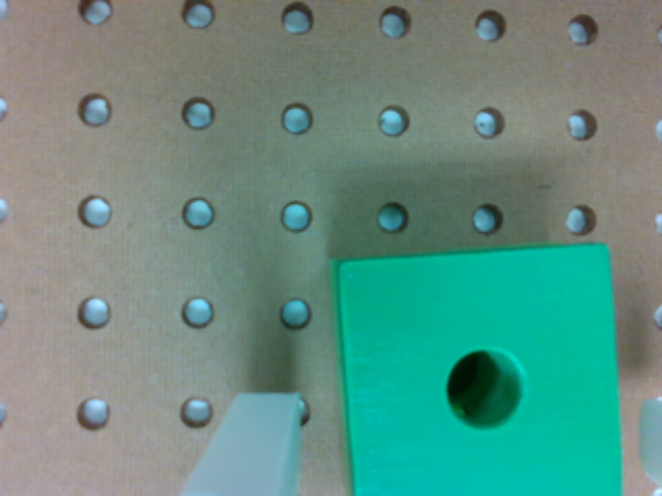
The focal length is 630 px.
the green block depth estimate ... 153 millimeters
